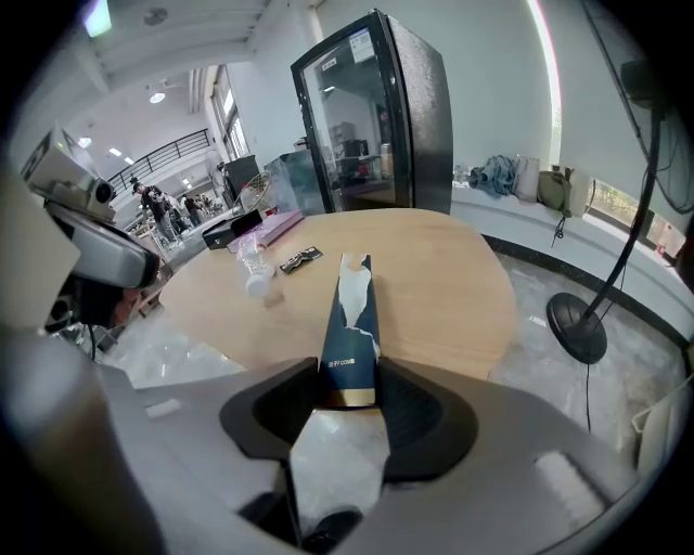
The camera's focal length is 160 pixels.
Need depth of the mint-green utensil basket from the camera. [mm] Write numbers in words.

Not in the image

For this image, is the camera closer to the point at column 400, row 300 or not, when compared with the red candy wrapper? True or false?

Red candy wrapper not visible

